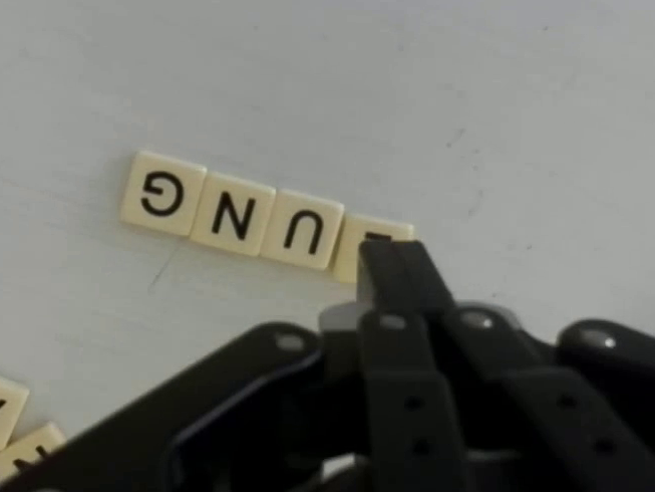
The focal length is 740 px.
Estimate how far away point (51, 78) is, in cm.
18.3
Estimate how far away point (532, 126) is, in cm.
20.0
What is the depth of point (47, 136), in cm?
18.6
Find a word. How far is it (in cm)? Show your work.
Position in the image: (248, 218)
Opposite edges: (258, 255), (275, 190)
Apparent size = √((275 - 258)² + (255 - 190)²) = 67 px
True size ≈ 1.8 cm
Depth = focal length × true size / apparent size = 740 × 1.8 / 67 = 19.9 cm
